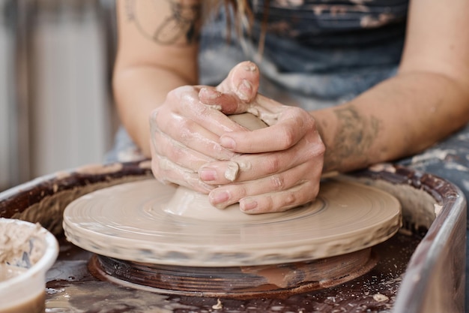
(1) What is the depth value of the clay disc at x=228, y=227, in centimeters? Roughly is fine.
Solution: Maybe 76 cm.
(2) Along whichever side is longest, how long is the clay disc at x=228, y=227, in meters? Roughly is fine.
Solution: It comes to about 0.28 m.
